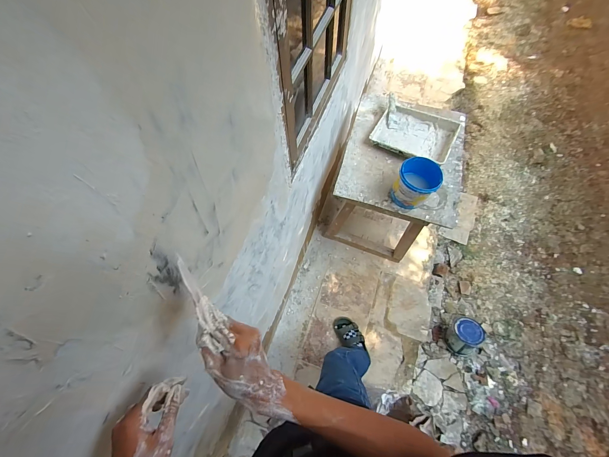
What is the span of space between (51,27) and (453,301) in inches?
76.44

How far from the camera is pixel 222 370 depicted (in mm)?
322

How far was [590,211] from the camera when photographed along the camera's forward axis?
6.416 ft

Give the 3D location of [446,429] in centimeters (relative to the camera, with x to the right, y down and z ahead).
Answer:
(71.5, 101.4, 135.7)

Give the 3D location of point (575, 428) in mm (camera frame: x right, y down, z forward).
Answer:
(1447, 1065, 1433)

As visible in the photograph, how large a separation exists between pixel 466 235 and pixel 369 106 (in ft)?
3.608

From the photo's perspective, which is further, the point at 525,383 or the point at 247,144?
the point at 525,383

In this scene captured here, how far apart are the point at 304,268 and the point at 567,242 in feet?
6.049

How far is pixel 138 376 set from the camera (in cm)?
40.9

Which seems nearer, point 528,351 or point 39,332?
point 39,332

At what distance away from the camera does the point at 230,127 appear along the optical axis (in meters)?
0.447

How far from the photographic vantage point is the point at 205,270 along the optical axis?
51.3 centimetres

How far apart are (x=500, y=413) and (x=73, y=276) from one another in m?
1.968

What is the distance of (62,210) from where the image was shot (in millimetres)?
232

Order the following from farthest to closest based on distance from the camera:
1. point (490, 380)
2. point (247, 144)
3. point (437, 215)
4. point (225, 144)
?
1. point (490, 380)
2. point (437, 215)
3. point (247, 144)
4. point (225, 144)

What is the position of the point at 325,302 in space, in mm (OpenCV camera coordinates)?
(115, 413, 1505)

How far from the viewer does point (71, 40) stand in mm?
200

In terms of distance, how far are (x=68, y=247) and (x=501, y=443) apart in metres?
2.019

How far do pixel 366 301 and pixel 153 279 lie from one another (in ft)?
4.304

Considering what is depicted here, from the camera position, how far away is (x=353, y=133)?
4.396ft

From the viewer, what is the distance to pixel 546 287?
5.661ft

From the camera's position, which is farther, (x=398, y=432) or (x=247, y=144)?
(x=247, y=144)

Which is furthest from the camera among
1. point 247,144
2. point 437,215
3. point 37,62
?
point 437,215
